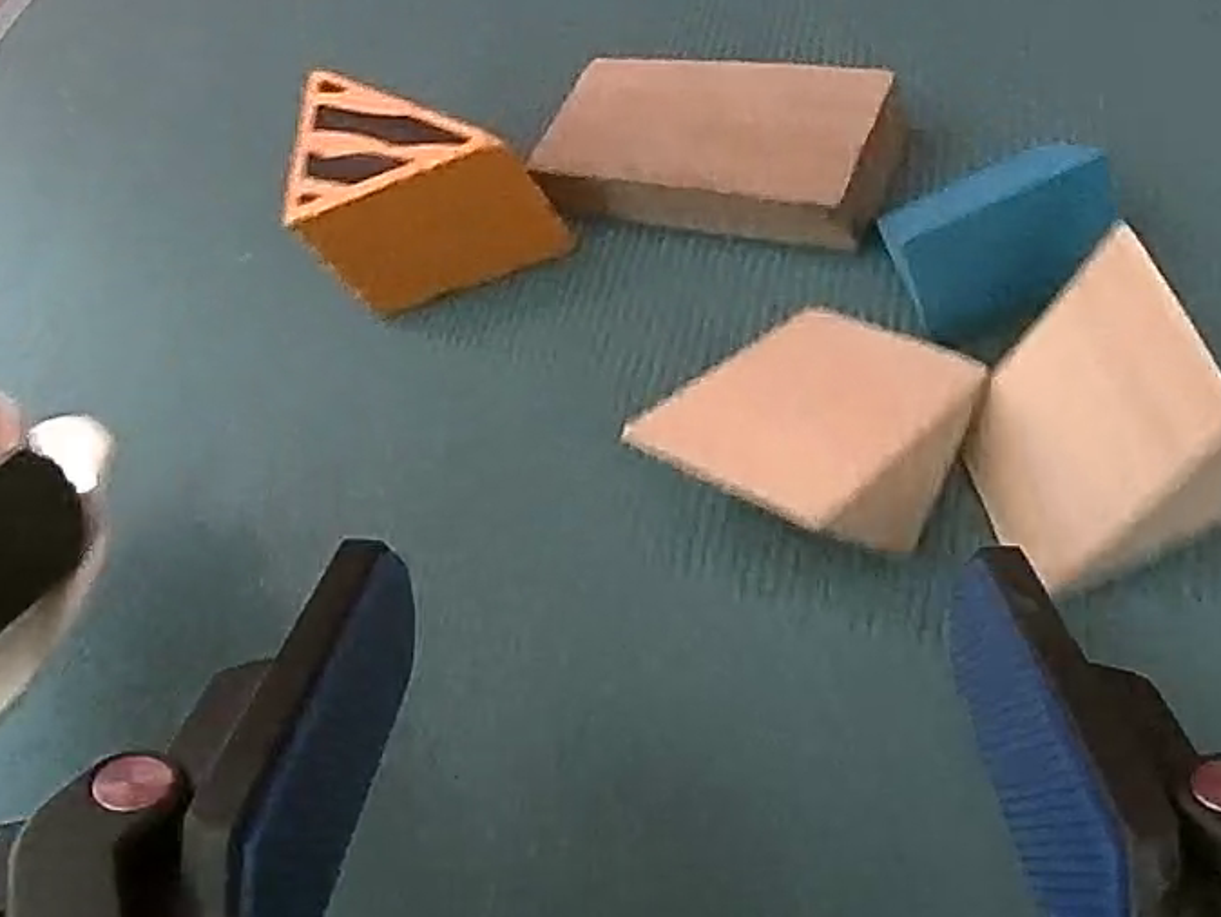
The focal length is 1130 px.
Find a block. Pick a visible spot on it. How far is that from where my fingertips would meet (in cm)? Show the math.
Where the fingertips would meet: at (682, 602), depth ≈ 12.9 cm
Block: at (837, 421), depth ≈ 13.7 cm
Ahead = object depth - fingertip depth = 13.7 - 12.9 = 0.8 cm
Right of the fingertips ≈ 1.9 cm
Down from the fingertips ≈ -2.1 cm
Straight-line distance = √(ahead² + right² + down²) = √(0.8² + 1.9² + (-2.1)²) = 2.9 cm
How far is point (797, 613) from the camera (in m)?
0.141
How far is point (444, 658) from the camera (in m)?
0.155
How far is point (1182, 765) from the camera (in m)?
0.076
